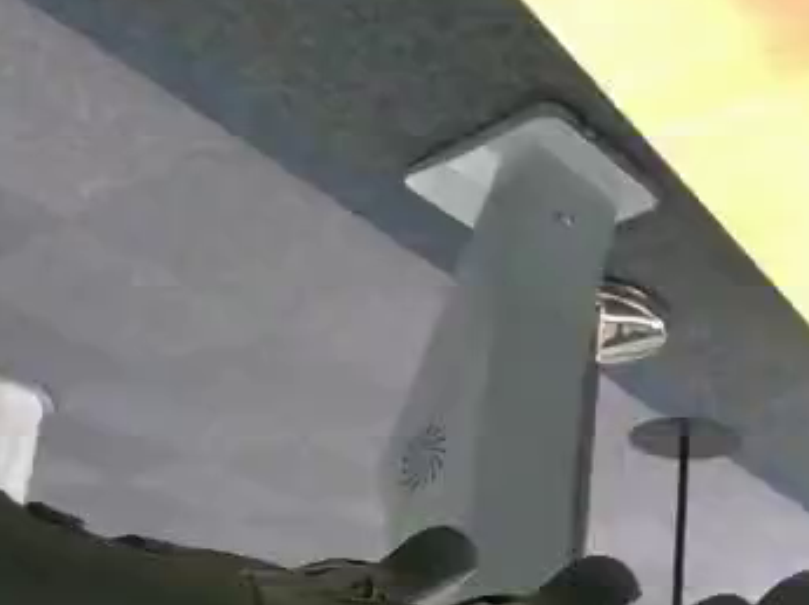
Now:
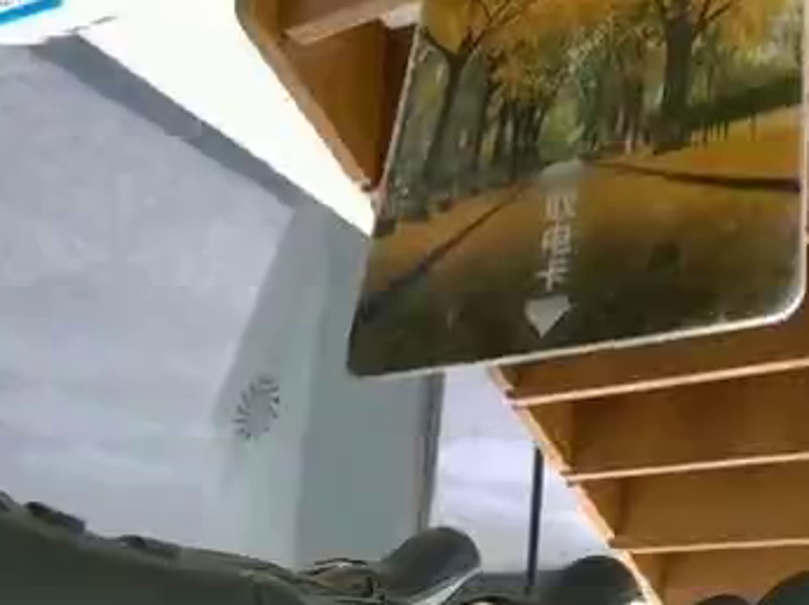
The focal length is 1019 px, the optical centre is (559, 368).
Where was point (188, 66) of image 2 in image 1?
out of view
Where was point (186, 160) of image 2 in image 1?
[352, 233]
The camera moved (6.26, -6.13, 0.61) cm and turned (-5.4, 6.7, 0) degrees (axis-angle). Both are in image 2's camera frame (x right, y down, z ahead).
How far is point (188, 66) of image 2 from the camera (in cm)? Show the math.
In image 1: out of view, so can't triangulate
Depth by eye: about 26.6 cm
